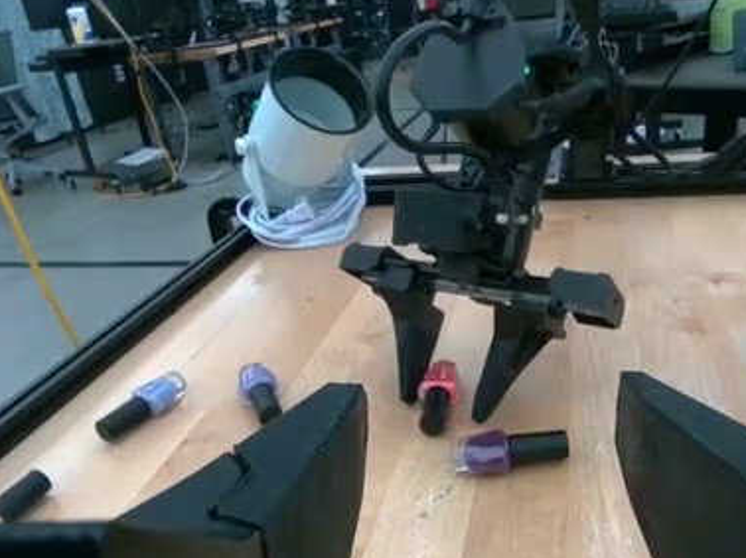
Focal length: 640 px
the purple bottle @ (492, 452) up/down offset (gripper frame) ... Down 14.7 cm
lateral correction for the purple bottle @ (492, 452) ... Right 2.3 cm
gripper advance needed to reach the purple bottle @ (492, 452) ... 19.5 cm
